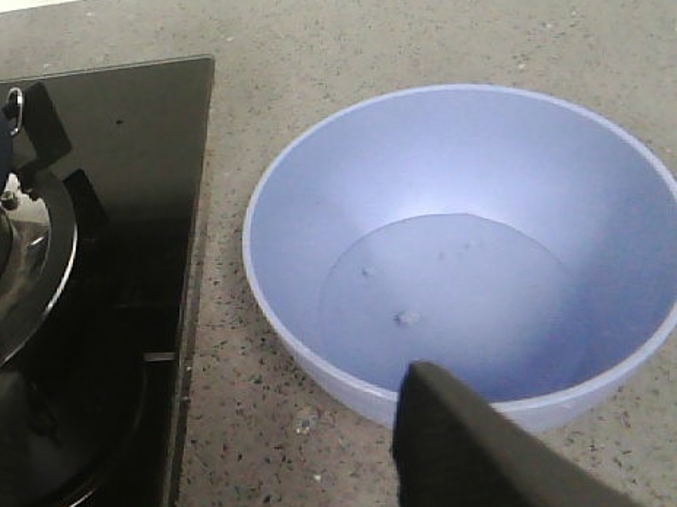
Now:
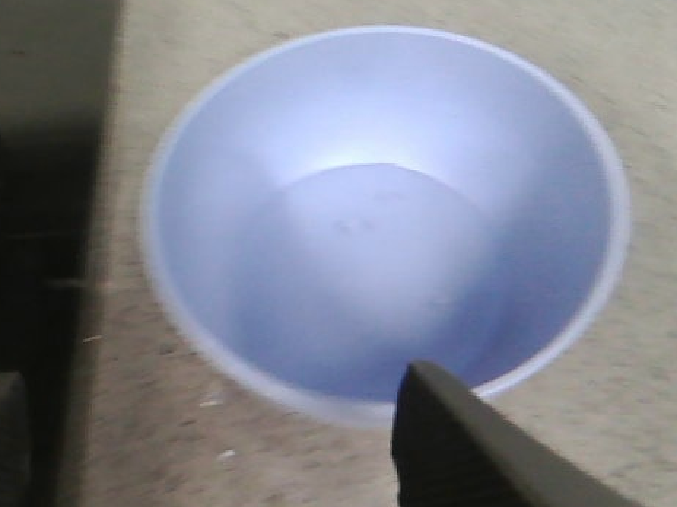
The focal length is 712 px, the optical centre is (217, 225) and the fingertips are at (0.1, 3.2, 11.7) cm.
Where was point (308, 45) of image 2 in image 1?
[383, 103]
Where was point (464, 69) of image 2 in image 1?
[532, 121]
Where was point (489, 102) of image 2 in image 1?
[558, 151]
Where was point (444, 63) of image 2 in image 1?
[511, 117]
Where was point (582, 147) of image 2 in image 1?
[654, 192]
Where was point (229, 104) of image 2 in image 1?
[311, 156]
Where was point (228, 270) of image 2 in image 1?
[316, 305]
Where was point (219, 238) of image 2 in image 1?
[308, 277]
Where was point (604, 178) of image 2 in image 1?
[675, 215]
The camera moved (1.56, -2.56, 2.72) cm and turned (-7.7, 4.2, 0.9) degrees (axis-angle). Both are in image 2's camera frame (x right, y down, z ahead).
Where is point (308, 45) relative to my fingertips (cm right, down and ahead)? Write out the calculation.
Same point in image 1: (383, 103)
Lens distortion: small
Without the rotation = (383, 103) rotated by (7.7, -4.2, -0.9) degrees = (331, 2)
Shift in y = 2 - 45 = -43 px
Pixels from centre = 2 - 225 = -223 px
Depth = (focal length * move down - pixels from centre * move ahead) / shift = (712 * (-2.56) - (-223) * 2.72) / (-43) = (-1822.72 - (-606.56)) / (-43) = -1216.16 / (-43) = 28.3 cm
Right of the camera = (x - centre x) * depth / focal length = (308 - 217) * 28.3 / 712 = 3.6 cm
Down from the camera = (y - centre y) * depth / focal length = (45 - 225) * 28.3 / 712 = -7.2 cm
From the fingertips = (right, down, depth) - fingertips = (3.6, -7.2, 28.3) - (0.1, 3.2, 11.7) = (3.5, -10.4, 16.6) cm
Is that point where the fingertips would close? no
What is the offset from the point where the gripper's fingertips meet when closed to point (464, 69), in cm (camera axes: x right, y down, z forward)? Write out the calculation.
Same point in image 1: (532, 121)
Lens distortion: small
Without the rotation = (532, 121) rotated by (7.7, -4.2, -0.9) degrees = (477, 21)
Shift in y = 21 - 69 = -48 px
Pixels from centre = 21 - 225 = -204 px
Depth = (focal length * move down - pixels from centre * move ahead) / shift = (712 * (-2.56) - (-204) * 2.72) / (-48) = (-1822.72 - (-554.88)) / (-48) = -1267.84 / (-48) = 26.4 cm
Right of the camera = (x - centre x) * depth / focal length = (464 - 217) * 26.4 / 712 = 9.2 cm
Down from the camera = (y - centre y) * depth / focal length = (69 - 225) * 26.4 / 712 = -5.8 cm
From the fingertips = (right, down, depth) - fingertips = (9.2, -5.8, 26.4) - (0.1, 3.2, 11.7) = (9.1, -9.0, 14.7) cm
Is that point where the fingertips would close? no
